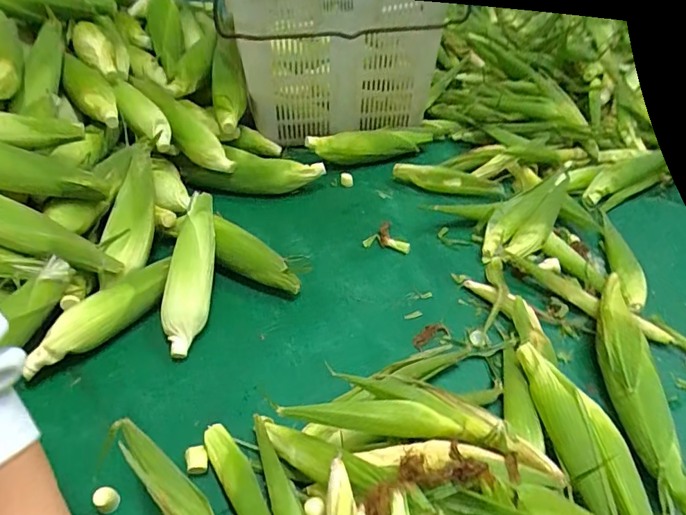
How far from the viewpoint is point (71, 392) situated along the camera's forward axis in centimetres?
61.0

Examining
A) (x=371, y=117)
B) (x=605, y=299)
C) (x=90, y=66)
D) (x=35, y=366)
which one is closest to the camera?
(x=35, y=366)

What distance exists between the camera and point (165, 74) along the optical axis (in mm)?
1034

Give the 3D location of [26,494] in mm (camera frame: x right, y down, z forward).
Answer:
(-196, 147, 295)

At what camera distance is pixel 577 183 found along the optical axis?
36.85 inches

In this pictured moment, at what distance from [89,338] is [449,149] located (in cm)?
84.7

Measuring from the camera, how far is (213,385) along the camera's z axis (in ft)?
2.067

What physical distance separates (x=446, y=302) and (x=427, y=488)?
34.6 cm

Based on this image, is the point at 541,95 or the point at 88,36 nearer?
the point at 88,36

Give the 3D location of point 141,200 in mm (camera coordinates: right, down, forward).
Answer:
(-344, -96, 811)

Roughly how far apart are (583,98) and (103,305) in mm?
1160

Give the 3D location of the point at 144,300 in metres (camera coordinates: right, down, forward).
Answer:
(-0.291, 0.064, 0.697)

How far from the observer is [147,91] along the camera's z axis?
95.2 cm

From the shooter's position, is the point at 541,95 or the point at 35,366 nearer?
the point at 35,366

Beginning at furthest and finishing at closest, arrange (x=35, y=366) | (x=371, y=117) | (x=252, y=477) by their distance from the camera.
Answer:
(x=371, y=117) > (x=35, y=366) > (x=252, y=477)

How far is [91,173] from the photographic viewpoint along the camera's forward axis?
28.87 inches

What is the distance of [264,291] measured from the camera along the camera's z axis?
747 millimetres

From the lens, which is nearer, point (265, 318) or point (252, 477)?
point (252, 477)

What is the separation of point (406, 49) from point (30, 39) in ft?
2.370

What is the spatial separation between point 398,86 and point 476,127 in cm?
21.2

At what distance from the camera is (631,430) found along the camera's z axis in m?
0.544

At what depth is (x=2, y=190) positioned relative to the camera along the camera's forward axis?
0.664 meters

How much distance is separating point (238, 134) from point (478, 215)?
0.512 metres
